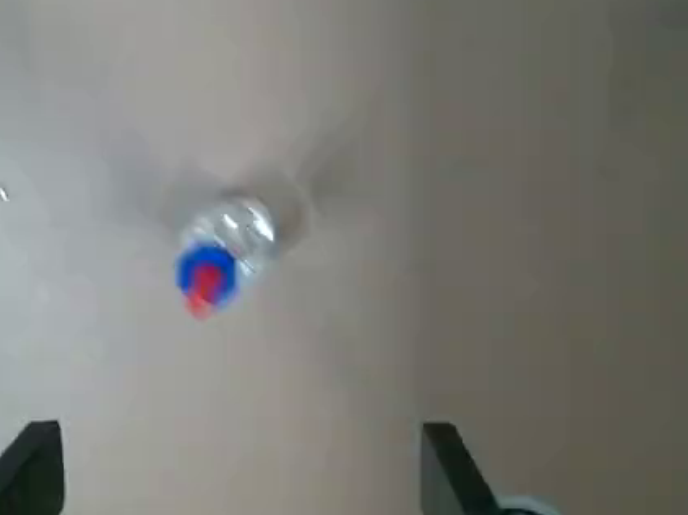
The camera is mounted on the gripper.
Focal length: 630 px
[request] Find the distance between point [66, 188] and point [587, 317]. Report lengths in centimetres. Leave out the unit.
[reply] 39.1
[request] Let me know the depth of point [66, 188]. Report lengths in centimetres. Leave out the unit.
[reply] 44.9
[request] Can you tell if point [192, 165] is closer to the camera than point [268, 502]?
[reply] yep
